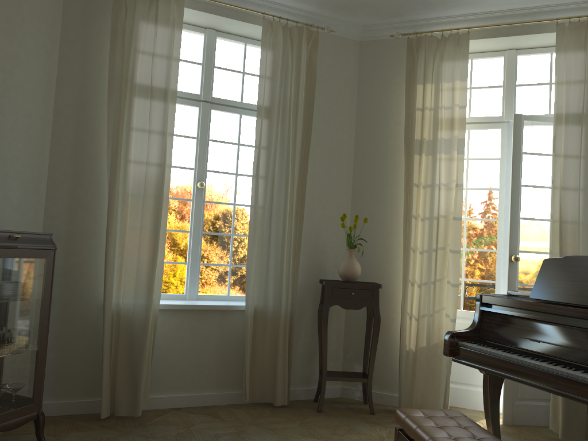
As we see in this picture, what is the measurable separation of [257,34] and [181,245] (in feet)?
6.97

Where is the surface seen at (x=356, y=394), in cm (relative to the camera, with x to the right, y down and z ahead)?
(59, 164, 480)

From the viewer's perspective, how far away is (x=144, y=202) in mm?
3994

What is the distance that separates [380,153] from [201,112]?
1743 mm

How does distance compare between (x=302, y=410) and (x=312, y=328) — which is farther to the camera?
(x=312, y=328)

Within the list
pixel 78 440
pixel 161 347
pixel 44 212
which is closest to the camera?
pixel 78 440

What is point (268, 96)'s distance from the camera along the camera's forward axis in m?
4.52

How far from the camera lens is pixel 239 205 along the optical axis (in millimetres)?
4861

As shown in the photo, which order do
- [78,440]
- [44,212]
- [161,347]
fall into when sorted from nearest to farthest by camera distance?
[78,440]
[44,212]
[161,347]

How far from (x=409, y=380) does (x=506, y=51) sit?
319cm

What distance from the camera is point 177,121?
4658mm

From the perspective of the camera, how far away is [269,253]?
175 inches

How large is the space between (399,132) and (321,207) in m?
1.04

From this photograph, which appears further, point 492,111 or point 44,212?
point 492,111

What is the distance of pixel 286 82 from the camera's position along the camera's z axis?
4.55 meters

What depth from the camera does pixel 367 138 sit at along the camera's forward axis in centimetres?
498

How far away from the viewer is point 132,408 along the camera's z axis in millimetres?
3889

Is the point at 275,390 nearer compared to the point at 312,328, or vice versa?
the point at 275,390

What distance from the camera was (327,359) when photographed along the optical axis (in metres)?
4.40

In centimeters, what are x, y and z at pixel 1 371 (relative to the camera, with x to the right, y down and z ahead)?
(-173, 89, 301)

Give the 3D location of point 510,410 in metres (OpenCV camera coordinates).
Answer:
(1.84, 1.62, 4.34)

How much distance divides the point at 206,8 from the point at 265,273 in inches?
93.8

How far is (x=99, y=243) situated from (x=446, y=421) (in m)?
2.89
